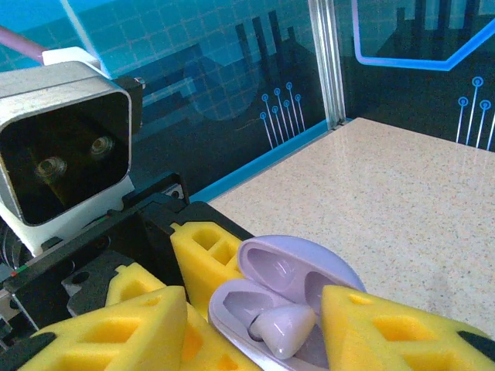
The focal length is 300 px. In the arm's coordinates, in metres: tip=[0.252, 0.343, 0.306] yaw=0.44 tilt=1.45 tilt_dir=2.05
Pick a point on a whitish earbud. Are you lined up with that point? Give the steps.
Whitish earbud: at (284, 328)
Where the gripper would land if lowered straight down: (259, 314)
Gap right in the picture ≈ 0.009 m
Gap up in the picture ≈ -0.011 m
Picture right, in the arm's axes = (cos(yaw), sin(yaw)) = (cos(0.44), sin(0.44)) = (0.905, 0.426)
Picture up, in the arm's axes = (-sin(yaw), cos(yaw)) = (-0.426, 0.905)
Move = gap right · picture right + gap up · picture up = 0.009 · (0.905, 0.426) + (-0.011) · (-0.426, 0.905) = (0.013, -0.006) m
Goal = tip + move = (0.252, 0.343) + (0.013, -0.006) = (0.265, 0.337) m
Length of the move = √(0.013² + (-0.006)²) = 0.014 m
Lined up (within 0.02 m)? 0.014 < 0.02, so yes
